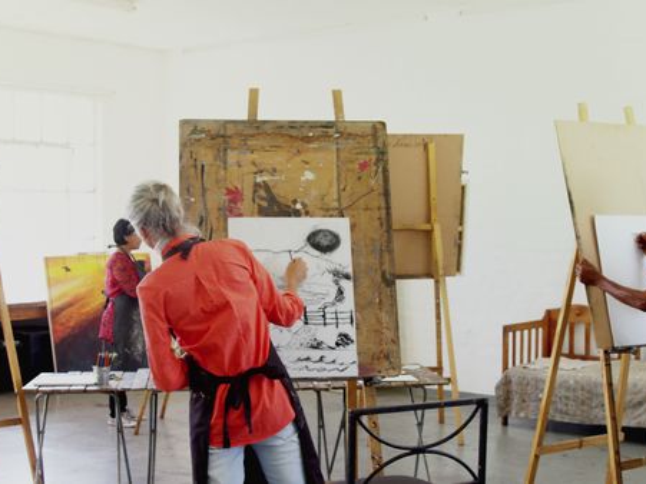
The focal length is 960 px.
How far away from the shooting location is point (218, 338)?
8.32 feet

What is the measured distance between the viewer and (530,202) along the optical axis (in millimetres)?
6861

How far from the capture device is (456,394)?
514 centimetres

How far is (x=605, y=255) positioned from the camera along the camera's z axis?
3.65 m

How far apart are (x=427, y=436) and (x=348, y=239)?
8.76ft

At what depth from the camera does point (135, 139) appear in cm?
852

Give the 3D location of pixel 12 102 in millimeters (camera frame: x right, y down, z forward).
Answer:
(-2566, -1153, 7900)

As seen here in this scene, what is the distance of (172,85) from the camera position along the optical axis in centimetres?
866

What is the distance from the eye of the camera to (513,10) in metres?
6.86

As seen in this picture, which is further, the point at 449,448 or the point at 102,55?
the point at 102,55

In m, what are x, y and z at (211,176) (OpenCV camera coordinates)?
(-0.40, -0.23, 3.45)

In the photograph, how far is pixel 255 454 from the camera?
2.66 metres

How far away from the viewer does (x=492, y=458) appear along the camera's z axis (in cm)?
521

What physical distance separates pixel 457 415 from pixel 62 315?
3.04 m

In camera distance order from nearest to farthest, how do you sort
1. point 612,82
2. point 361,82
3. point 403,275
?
point 403,275 → point 612,82 → point 361,82

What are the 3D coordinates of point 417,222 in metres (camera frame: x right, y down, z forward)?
(0.49, -0.10, 4.95)

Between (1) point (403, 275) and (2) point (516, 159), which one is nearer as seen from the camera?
(1) point (403, 275)

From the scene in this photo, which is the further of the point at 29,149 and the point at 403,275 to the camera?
the point at 29,149

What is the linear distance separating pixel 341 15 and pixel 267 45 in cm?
103

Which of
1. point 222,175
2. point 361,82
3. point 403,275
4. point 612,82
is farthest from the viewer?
point 361,82

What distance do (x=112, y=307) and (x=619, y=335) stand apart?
10.4 ft

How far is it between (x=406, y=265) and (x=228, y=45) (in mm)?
4196

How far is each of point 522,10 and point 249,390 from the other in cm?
497
